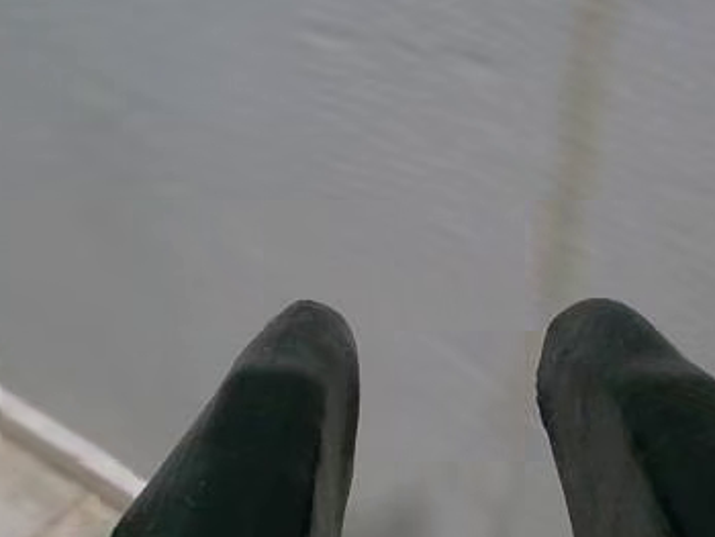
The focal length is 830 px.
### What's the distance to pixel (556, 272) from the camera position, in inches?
9.0in

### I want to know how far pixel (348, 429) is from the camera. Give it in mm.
85mm

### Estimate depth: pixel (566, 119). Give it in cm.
19.3cm

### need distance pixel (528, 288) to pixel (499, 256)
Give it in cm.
1.3cm

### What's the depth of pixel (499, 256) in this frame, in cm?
23.8cm

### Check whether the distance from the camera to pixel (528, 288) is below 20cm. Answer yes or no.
No

